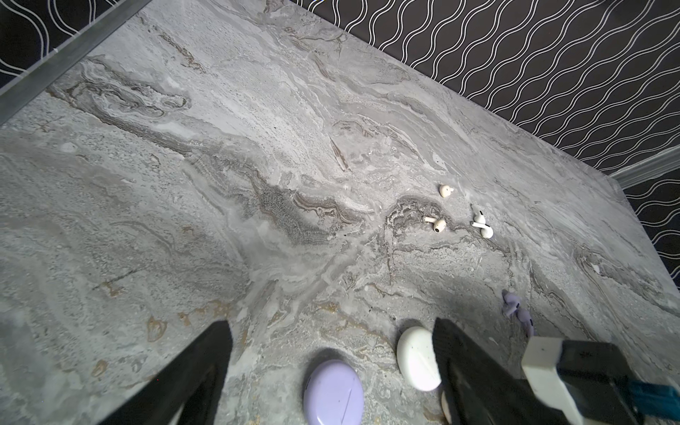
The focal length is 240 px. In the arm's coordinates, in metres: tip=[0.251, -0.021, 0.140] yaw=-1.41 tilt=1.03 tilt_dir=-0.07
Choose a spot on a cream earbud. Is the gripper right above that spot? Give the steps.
Cream earbud: at (445, 189)
Spot straight below the gripper: (276, 343)
Offset right in the image ~ 0.231 m
Offset up in the image ~ 0.189 m
Image right, in the arm's axes = (cos(yaw), sin(yaw)) = (cos(-1.41), sin(-1.41)) = (0.160, -0.987)
Image up, in the arm's axes = (-sin(yaw), cos(yaw)) = (0.987, 0.160)
Move = offset right * image right + offset up * image up = 0.231 * (0.160, -0.987) + 0.189 * (0.987, 0.160) = (0.224, -0.198) m
Target = tip + move = (0.251, -0.021) + (0.224, -0.198) = (0.475, -0.219) m
Distance to move = sqrt(0.224**2 + (-0.198)**2) = 0.299 m
Lined up (within 0.02 m)? 0.299 >= 0.02, so no
